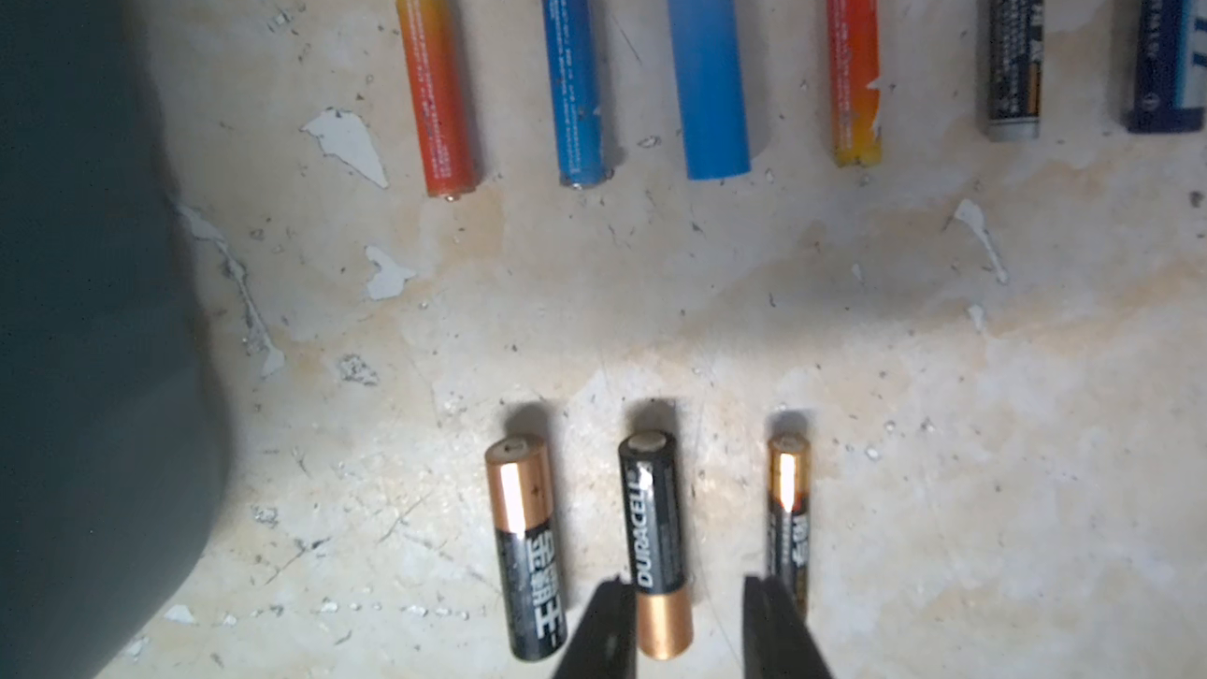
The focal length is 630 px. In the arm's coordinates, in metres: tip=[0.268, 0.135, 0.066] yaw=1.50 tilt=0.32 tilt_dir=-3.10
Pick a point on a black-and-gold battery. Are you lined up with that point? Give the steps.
Black-and-gold battery: at (646, 451)
Where the gripper would land: (671, 470)
Error right in the picture ~ -0.005 m
Error up in the picture ~ 0.005 m
Picture right, in the arm's axes = (cos(yaw), sin(yaw)) = (cos(1.50), sin(1.50)) = (0.071, 0.997)
Picture up, in the arm's axes = (-sin(yaw), cos(yaw)) = (-0.997, 0.071)
Move = error right * picture right + error up * picture up = -0.005 * (0.071, 0.997) + 0.005 * (-0.997, 0.071) = (-0.005, -0.005) m
Goal = tip + move = (0.268, 0.135) + (-0.005, -0.005) = (0.263, 0.130) m
Distance to move = sqrt((-0.005)**2 + (-0.005)**2) = 0.007 m
Lined up (within 0.02 m)? 0.007 < 0.02, so yes
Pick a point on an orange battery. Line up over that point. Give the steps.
Orange battery: at (422, 3)
Where the gripper would land: (671, 470)
Error right in the picture ~ -0.051 m
Error up in the picture ~ 0.094 m
Picture right, in the arm's axes = (cos(yaw), sin(yaw)) = (cos(1.50), sin(1.50)) = (0.071, 0.997)
Picture up, in the arm's axes = (-sin(yaw), cos(yaw)) = (-0.997, 0.071)
Move = error right * picture right + error up * picture up = -0.051 * (0.071, 0.997) + 0.094 * (-0.997, 0.071) = (-0.097, -0.044) m
Goal = tip + move = (0.268, 0.135) + (-0.097, -0.044) = (0.171, 0.091) m
Distance to move = sqrt((-0.097)**2 + (-0.044)**2) = 0.107 m
Lined up already (within 0.02 m)? 0.107 >= 0.02, so no
